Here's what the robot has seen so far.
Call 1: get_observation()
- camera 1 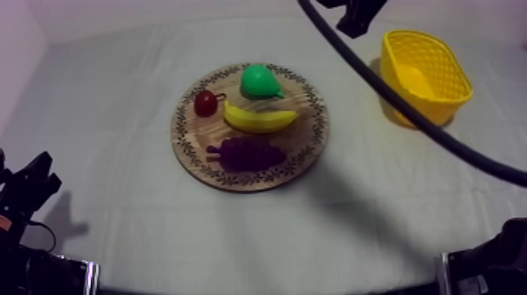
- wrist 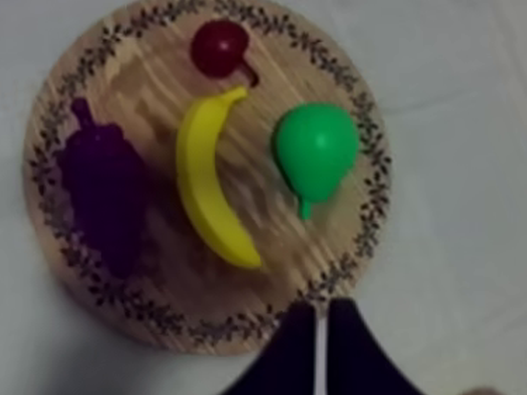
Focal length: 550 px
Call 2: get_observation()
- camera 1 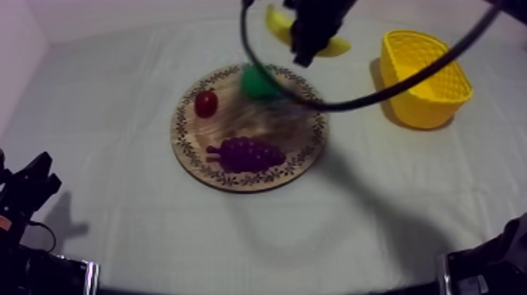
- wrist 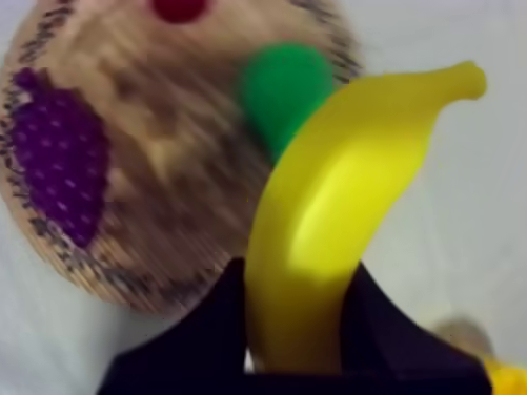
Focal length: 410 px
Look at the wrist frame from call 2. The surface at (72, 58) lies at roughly 27.9 cm from the camera.
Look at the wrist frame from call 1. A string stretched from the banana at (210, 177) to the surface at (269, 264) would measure 8.6 cm.
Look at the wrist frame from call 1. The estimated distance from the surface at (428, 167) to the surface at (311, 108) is 14.3 cm.
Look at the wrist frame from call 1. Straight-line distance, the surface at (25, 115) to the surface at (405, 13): 36.4 cm.
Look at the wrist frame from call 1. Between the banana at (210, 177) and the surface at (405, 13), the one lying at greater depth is the surface at (405, 13).
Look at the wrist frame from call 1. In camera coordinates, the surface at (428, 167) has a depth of 48.8 cm.
